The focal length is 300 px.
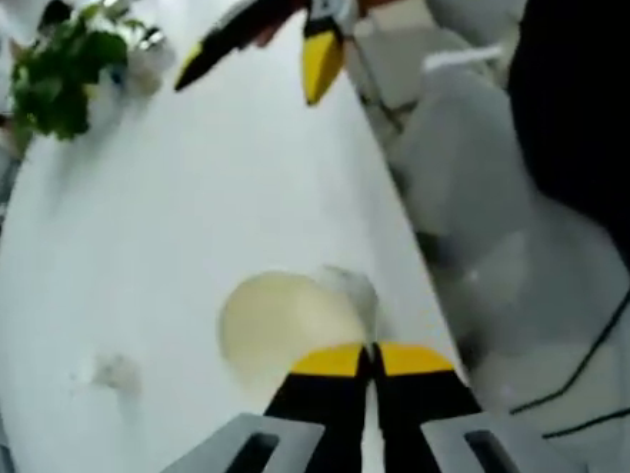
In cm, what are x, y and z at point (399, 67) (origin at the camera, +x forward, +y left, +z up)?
(94.0, -28.7, 60.4)

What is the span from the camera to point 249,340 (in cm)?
12.3

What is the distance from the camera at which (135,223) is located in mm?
433

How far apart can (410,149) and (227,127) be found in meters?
0.297

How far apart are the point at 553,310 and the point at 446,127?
223 millimetres

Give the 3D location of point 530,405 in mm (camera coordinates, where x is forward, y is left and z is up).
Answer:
(203, -195, -170)

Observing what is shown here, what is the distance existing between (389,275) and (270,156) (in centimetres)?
23.3

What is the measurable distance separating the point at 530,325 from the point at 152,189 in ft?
1.799

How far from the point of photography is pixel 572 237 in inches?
7.32

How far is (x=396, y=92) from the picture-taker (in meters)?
0.897

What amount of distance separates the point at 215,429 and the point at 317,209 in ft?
0.995

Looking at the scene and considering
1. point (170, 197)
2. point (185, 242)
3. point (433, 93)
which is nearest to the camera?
point (433, 93)

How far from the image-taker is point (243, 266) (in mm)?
365

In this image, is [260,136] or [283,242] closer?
[283,242]

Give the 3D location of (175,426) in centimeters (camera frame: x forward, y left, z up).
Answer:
(30.4, 18.9, -24.2)

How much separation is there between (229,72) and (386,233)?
1.512 ft

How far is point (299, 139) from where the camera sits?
42.4 centimetres

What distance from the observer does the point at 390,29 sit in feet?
3.444

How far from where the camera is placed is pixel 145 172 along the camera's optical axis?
0.474m

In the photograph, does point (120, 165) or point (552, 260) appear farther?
point (120, 165)

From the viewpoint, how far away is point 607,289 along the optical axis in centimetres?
15.0

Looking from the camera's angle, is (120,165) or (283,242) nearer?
(283,242)

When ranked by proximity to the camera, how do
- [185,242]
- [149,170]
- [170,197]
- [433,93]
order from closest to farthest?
[433,93] < [185,242] < [170,197] < [149,170]
